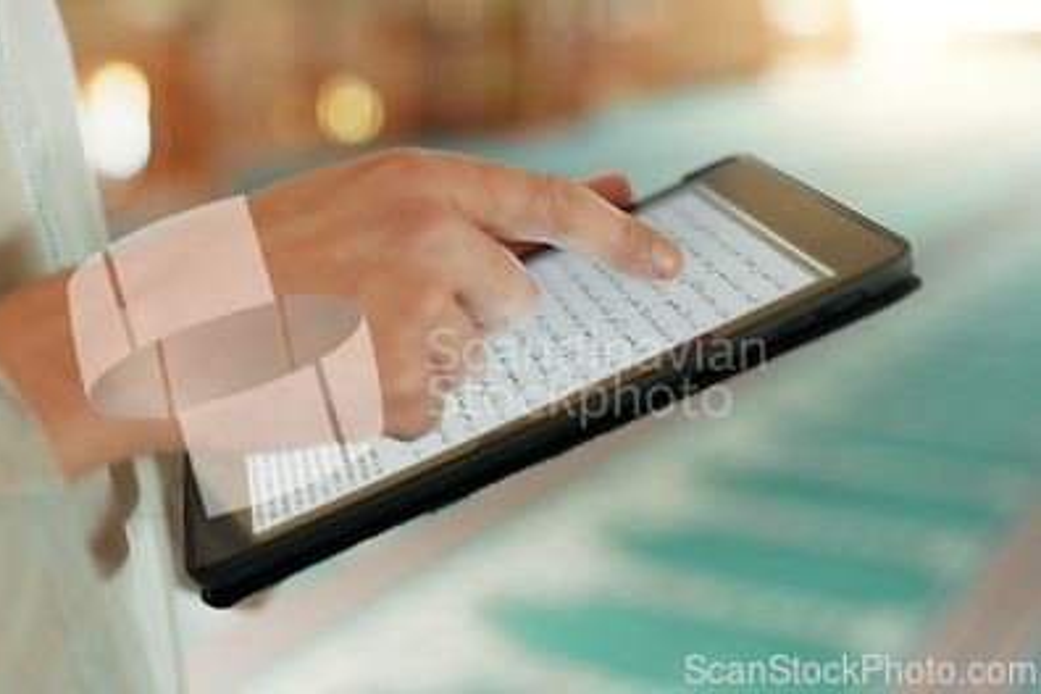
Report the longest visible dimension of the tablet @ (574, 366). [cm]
19.4 cm
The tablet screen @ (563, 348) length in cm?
15.6 cm
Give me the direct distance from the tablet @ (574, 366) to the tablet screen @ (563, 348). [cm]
1.1 cm
